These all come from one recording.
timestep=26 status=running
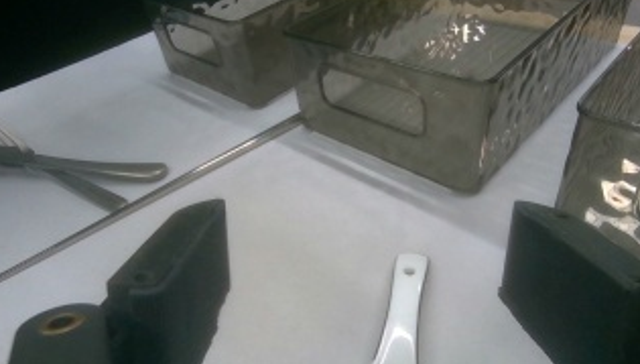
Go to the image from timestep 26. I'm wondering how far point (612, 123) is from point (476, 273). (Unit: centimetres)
Going straight from point (476, 273) to point (612, 123) covers 9.3 centimetres.
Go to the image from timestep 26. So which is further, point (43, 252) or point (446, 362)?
When point (43, 252) and point (446, 362) are compared by camera distance, the farther is point (43, 252).
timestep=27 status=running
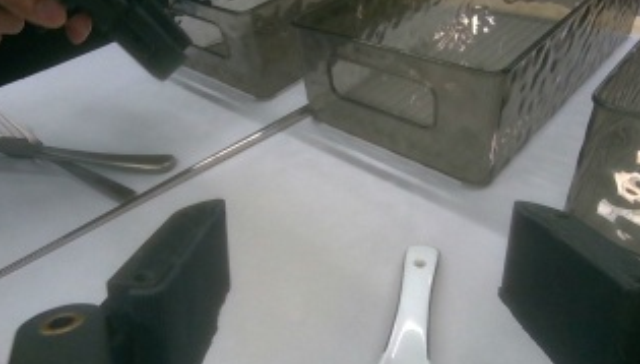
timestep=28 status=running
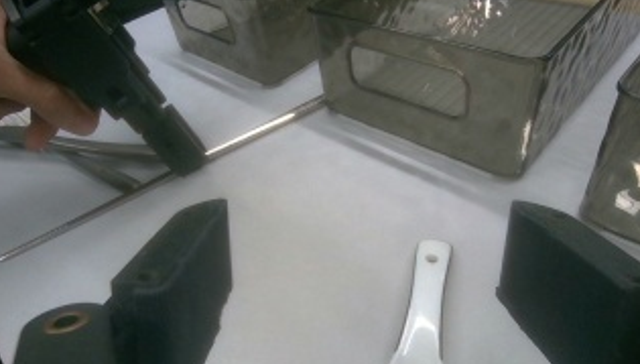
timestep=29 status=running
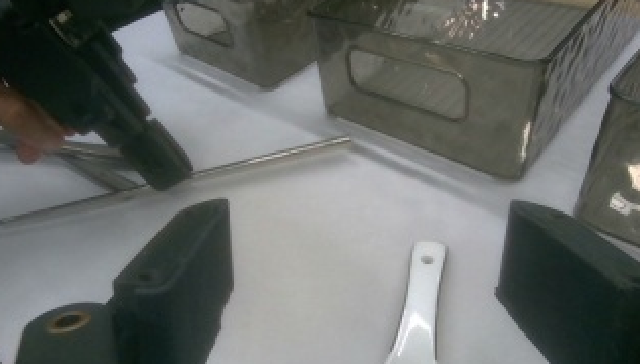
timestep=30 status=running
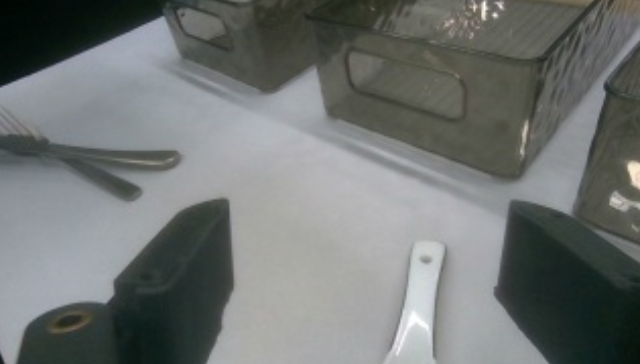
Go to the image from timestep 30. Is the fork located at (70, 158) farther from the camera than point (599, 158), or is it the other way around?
Seen from the camera, of the fork located at (70, 158) and point (599, 158) the further one is the fork located at (70, 158).
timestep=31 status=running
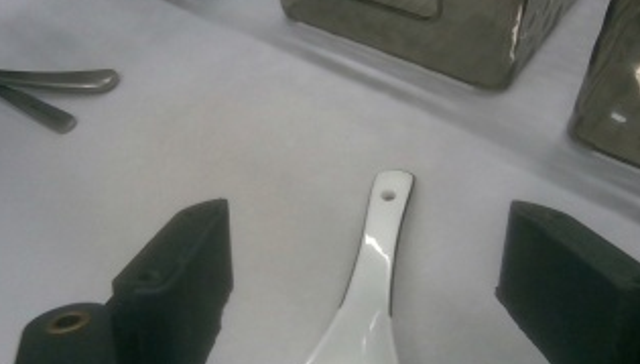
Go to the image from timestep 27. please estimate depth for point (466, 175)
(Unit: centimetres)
The range from the camera to point (466, 175) is 26.9 centimetres.
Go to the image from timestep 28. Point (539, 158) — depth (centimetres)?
The camera is separated from point (539, 158) by 26.5 centimetres.
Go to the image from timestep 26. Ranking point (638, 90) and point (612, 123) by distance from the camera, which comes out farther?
Comparing how far point (638, 90) and point (612, 123) are from the camera, the farther is point (638, 90).
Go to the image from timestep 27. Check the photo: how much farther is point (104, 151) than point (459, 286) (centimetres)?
From the viewpoint, point (104, 151) is farther than point (459, 286) by approximately 13.7 centimetres.
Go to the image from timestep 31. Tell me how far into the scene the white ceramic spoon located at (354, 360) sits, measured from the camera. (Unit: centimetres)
The z-distance from the camera to the white ceramic spoon located at (354, 360) is 15.5 centimetres.
